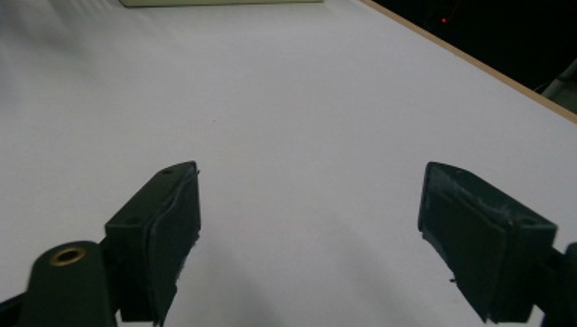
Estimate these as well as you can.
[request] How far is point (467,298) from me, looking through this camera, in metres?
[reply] approx. 0.079m
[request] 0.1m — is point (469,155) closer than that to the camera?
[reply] no
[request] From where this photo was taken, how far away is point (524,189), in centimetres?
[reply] approx. 24.3cm
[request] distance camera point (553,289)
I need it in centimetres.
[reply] approx. 6.4cm
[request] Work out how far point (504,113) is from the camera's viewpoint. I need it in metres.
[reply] approx. 0.328m
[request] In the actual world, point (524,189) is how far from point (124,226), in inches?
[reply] approx. 10.8in
